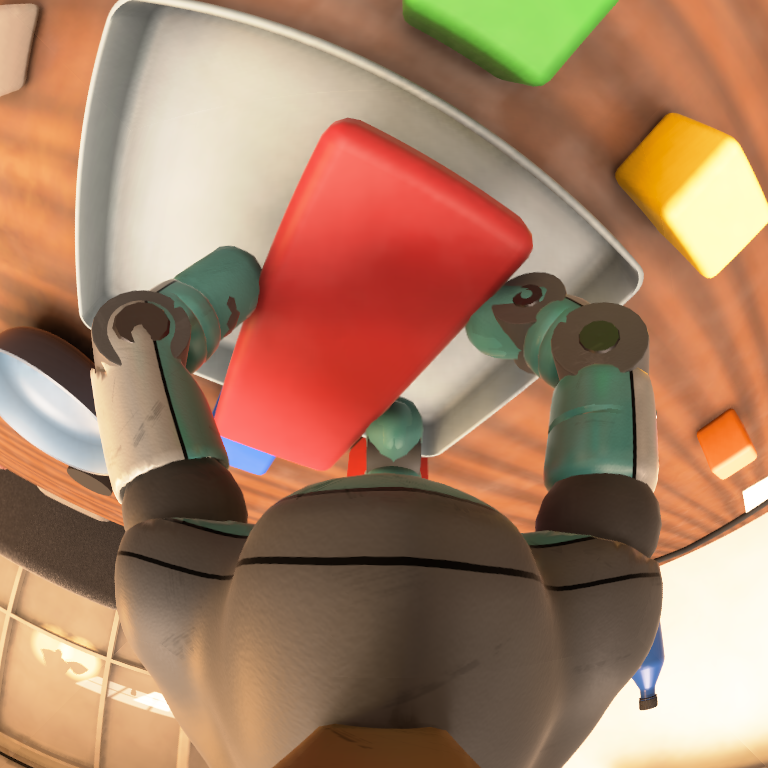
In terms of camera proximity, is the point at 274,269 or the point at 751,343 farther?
the point at 751,343

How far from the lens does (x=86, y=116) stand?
0.077 m

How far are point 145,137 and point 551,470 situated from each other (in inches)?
7.09

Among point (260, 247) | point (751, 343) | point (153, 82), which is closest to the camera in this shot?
point (153, 82)

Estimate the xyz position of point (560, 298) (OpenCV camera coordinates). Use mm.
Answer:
(44, -21, 85)

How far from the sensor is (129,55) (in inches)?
2.92

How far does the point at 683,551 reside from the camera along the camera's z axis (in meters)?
0.580

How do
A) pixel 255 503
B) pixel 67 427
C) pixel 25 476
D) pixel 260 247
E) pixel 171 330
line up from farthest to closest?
pixel 25 476 → pixel 255 503 → pixel 67 427 → pixel 260 247 → pixel 171 330

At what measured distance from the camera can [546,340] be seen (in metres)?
0.082

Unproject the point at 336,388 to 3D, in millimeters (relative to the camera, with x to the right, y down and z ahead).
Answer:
(-16, 2, 126)

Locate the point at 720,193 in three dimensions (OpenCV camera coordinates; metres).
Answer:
(0.111, -0.063, 0.076)

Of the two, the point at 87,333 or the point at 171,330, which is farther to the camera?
the point at 87,333

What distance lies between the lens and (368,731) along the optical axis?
0.065ft

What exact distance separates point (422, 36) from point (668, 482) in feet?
1.469

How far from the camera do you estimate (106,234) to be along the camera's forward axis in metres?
0.136

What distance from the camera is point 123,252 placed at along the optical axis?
0.149 metres

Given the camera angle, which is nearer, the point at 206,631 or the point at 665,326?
the point at 206,631

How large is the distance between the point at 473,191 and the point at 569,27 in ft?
0.178

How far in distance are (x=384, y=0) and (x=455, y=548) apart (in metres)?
0.149

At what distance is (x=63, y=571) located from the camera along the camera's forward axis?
1323mm

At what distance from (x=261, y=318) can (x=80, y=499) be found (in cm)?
65.6

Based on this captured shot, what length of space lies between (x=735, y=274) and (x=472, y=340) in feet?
0.598

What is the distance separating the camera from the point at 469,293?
0.312 ft
